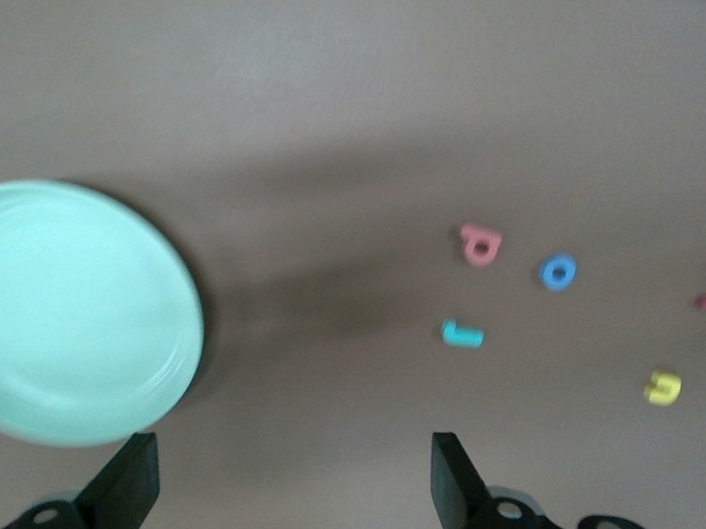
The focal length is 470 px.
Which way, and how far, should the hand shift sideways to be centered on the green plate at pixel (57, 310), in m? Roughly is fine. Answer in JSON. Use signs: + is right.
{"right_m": -0.19}
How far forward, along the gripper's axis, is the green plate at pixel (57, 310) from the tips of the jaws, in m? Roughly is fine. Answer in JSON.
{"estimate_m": 0.18}
